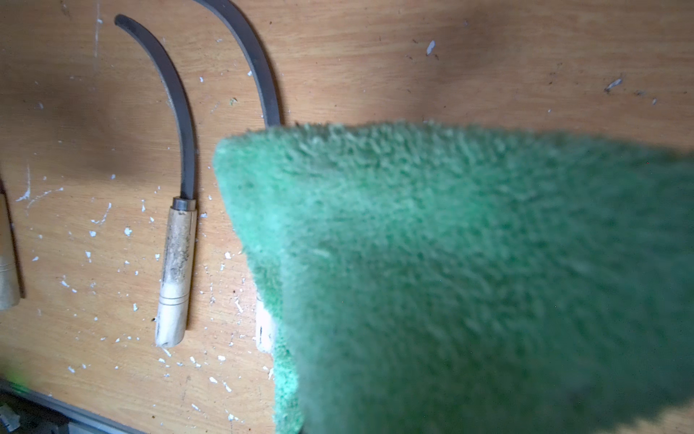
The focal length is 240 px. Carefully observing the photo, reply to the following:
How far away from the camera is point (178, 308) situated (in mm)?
230

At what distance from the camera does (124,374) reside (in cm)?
28.8

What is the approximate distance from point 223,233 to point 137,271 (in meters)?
0.121

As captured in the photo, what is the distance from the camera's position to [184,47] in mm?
206

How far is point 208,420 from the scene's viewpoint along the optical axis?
0.875ft

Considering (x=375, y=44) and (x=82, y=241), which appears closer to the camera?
(x=375, y=44)

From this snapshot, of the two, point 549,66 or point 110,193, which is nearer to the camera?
point 549,66

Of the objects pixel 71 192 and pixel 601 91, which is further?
pixel 71 192

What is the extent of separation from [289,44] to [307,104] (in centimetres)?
4.3

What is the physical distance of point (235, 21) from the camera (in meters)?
0.190

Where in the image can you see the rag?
(451, 281)

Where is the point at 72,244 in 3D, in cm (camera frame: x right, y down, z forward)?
(-31.6, 3.1, 27.5)

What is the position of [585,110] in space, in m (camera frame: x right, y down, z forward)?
(0.144, -0.060, 0.149)

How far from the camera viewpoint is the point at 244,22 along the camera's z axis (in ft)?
0.618

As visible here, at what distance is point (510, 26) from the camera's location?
0.495ft

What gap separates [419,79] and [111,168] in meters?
0.302

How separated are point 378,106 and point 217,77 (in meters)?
0.139

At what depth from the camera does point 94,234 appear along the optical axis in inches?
10.42
